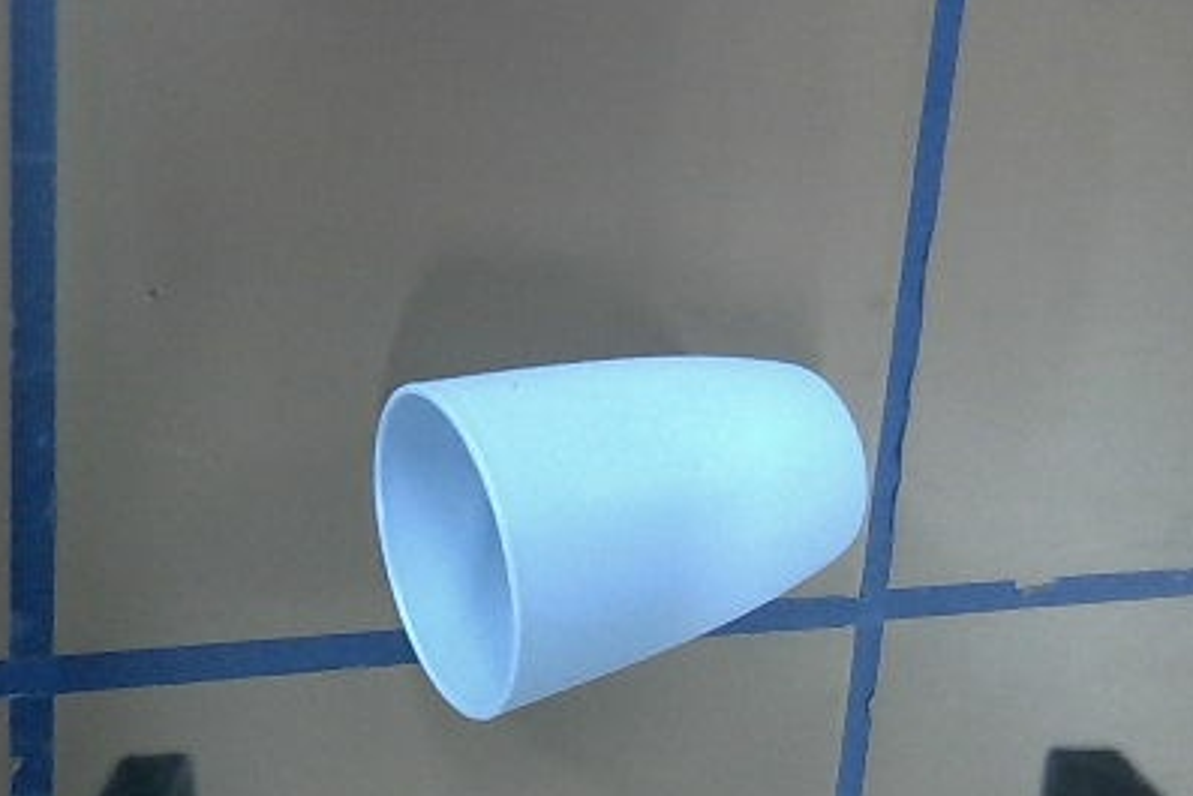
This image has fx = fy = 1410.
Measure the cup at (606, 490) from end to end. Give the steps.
Physical span ≈ 11.9 cm
Edge pixels: (388, 574), (840, 402)
Apparent span = √((840 − 388)² + (574 − 402)²) = 484 px
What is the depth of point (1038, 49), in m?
0.40
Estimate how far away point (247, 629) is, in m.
0.35
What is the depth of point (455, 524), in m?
0.34
